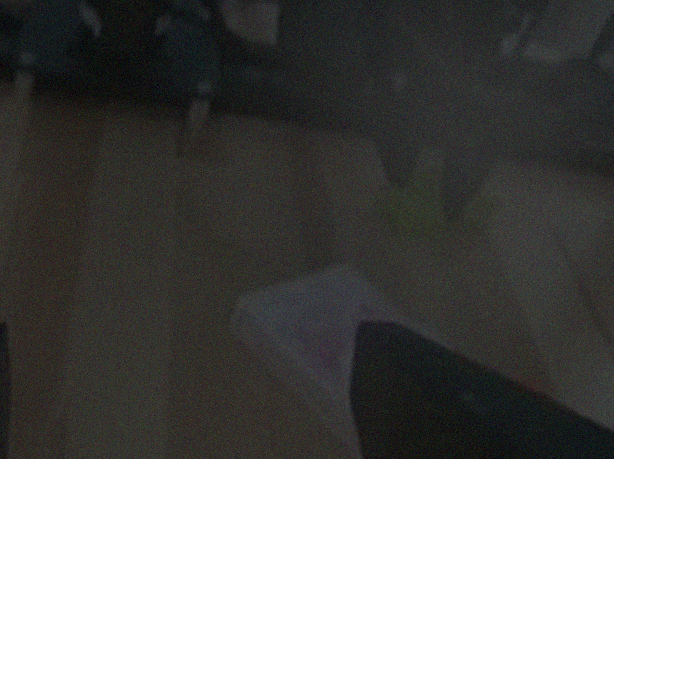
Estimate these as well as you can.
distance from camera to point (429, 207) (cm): 53.9
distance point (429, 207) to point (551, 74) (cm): 13.3
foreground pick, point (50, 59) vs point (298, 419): point (298, 419)
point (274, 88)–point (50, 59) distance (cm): 13.8
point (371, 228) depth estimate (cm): 52.5
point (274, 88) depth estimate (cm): 58.7
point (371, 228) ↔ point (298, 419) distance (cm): 15.5
